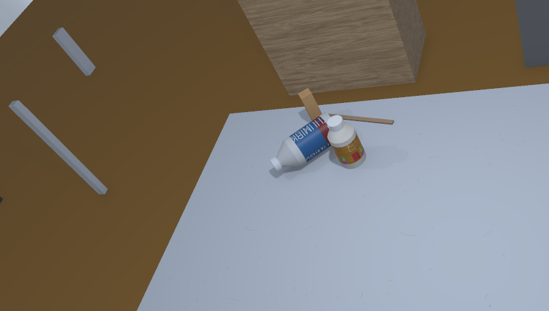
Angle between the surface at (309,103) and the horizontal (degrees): 90°
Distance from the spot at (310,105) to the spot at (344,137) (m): 0.168 m
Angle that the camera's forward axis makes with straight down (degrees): 49°
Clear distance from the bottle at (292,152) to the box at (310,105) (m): 0.028 m
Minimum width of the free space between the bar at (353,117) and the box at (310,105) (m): 0.006 m
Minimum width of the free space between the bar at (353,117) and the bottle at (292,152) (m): 0.032 m
